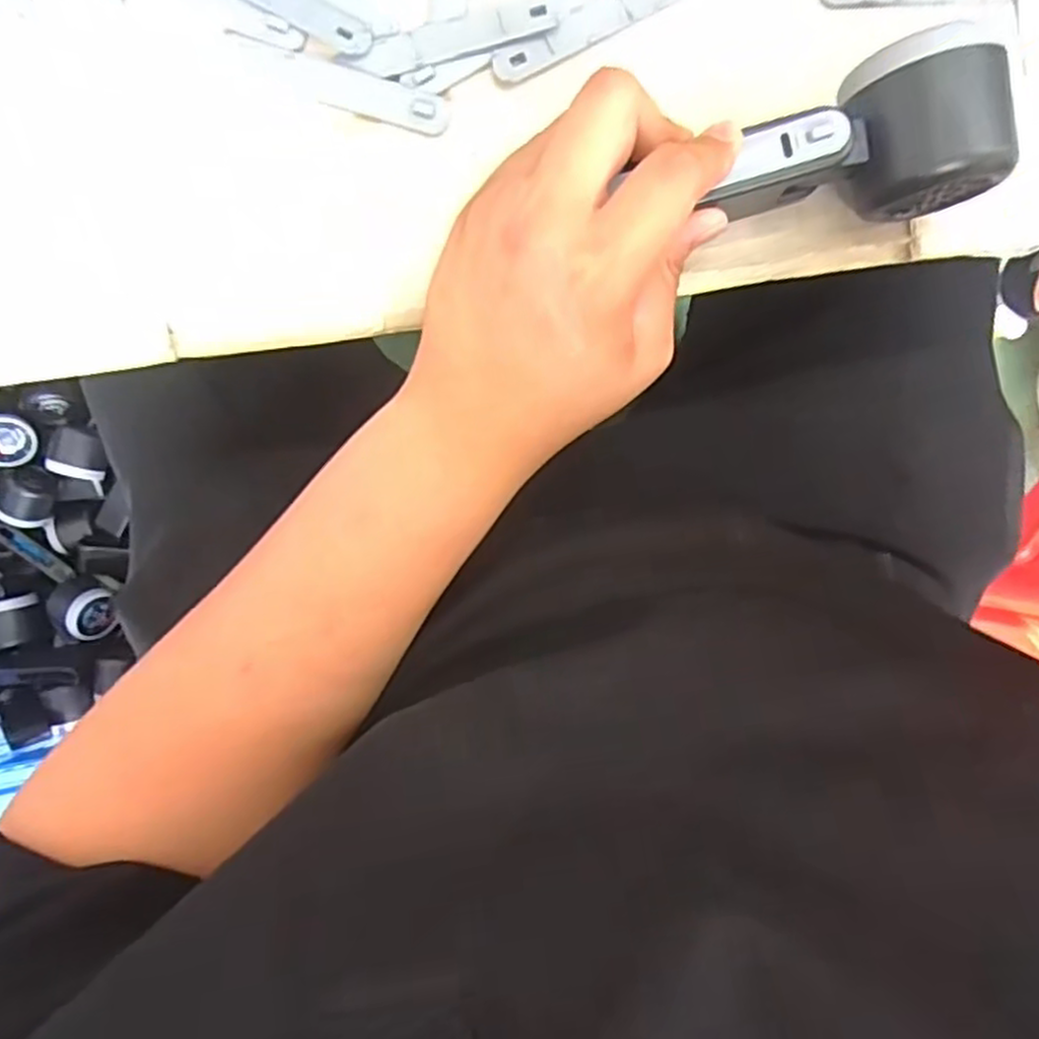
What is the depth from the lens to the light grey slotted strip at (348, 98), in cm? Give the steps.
Opposite edges: (248, 58), (449, 121)
True size parallel to the image plane ≈ 8.5 cm
Size in the image = √((449 − 248)² + (121 − 58)²) = 211 px
Focal length ≈ 730 px
Depth = focal length × true size / size in the image = 730 × 8.5 / 211 = 29.4 cm
